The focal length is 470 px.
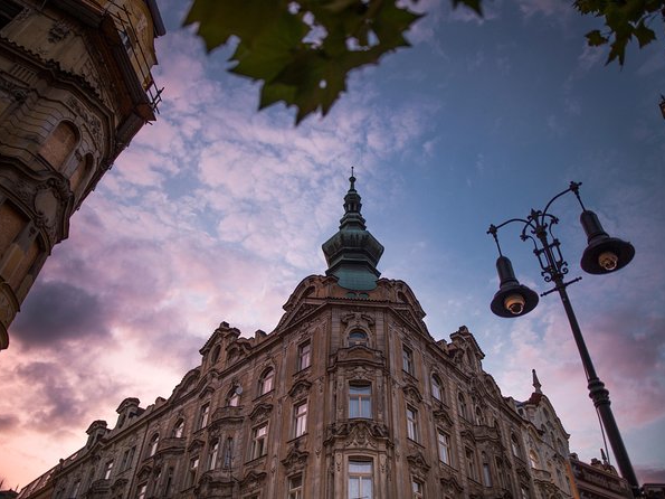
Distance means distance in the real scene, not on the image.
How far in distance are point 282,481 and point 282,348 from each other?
738cm

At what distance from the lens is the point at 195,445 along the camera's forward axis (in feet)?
87.3

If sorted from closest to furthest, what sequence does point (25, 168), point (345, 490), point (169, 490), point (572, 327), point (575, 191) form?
point (572, 327) < point (575, 191) < point (25, 168) < point (345, 490) < point (169, 490)

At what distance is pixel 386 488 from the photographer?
60.7ft

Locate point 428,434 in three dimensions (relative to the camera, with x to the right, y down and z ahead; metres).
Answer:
(4.65, 8.92, 22.60)

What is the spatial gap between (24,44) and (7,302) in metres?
8.60

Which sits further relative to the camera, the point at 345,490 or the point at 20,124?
the point at 345,490

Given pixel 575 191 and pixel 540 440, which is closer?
pixel 575 191

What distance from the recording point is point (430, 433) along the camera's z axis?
899 inches

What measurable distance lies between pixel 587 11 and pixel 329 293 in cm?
2300

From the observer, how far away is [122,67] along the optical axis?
684 inches

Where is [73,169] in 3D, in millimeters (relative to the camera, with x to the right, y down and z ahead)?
(-8060, -2488, 14978)

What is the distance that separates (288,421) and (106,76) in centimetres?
1651

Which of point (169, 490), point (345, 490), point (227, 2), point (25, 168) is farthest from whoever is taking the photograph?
point (169, 490)

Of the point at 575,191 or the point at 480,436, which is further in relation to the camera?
the point at 480,436

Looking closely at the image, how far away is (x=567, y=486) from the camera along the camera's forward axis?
33.2m

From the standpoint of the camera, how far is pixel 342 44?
1898 mm

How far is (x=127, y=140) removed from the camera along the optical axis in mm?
18799

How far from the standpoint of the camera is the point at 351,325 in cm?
2429

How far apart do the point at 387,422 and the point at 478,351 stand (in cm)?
1390

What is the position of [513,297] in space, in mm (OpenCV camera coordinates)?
(3376, 885, 8671)

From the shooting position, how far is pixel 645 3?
2.99m

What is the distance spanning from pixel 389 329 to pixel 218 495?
11235 millimetres
